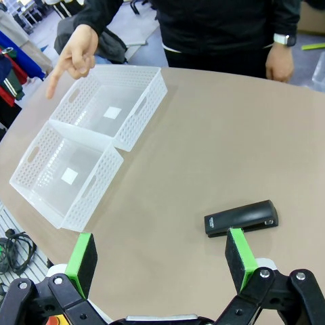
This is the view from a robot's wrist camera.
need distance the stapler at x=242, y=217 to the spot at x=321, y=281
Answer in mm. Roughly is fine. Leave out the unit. 171
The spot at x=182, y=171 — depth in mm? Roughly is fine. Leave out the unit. 485
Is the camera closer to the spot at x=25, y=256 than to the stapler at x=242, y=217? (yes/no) No
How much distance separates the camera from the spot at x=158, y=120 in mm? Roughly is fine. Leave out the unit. 576
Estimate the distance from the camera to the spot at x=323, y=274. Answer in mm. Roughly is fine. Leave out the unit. 293
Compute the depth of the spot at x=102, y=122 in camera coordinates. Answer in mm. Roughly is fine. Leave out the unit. 657
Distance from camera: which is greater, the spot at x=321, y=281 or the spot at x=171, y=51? spot at x=171, y=51
